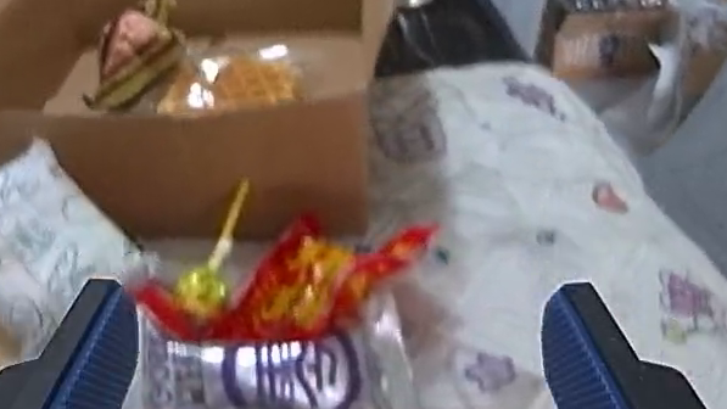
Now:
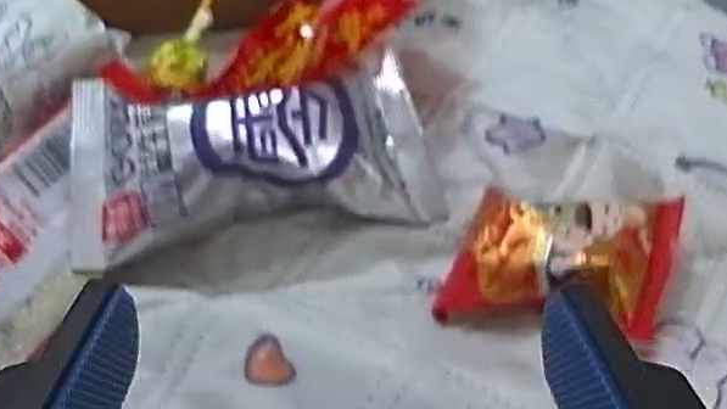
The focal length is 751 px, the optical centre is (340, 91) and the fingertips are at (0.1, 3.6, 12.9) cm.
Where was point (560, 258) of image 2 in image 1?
out of view
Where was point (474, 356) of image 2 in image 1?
out of view
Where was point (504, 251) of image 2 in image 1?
out of view
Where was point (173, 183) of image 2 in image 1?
out of view
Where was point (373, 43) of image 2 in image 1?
[374, 290]
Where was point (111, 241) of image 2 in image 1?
out of view
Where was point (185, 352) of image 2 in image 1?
out of view
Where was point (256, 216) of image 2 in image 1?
out of view
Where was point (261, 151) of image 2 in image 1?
[280, 395]
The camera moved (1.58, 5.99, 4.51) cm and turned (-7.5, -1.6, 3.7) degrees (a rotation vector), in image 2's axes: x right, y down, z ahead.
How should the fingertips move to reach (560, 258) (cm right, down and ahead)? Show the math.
Match in image 1: out of view, so can't triangulate
Depth ≈ 19.7 cm
Right of the camera ≈ 6.0 cm
Down from the camera ≈ 4.6 cm
From the fingertips = (right, down, depth) − fingertips = (6.0, 4.6, 19.7) − (0.1, 3.6, 12.9) = (5.9, 1.0, 6.8) cm
Would closing now pinch that exact spot? no
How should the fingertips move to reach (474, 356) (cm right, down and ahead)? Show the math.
Match in image 1: out of view, so can't triangulate
Depth ≈ 19.9 cm
Right of the camera ≈ 3.7 cm
Down from the camera ≈ 7.4 cm
From the fingertips = (right, down, depth) − fingertips = (3.7, 7.4, 19.9) − (0.1, 3.6, 12.9) = (3.6, 3.8, 7.0) cm
Would closing now pinch that exact spot? no
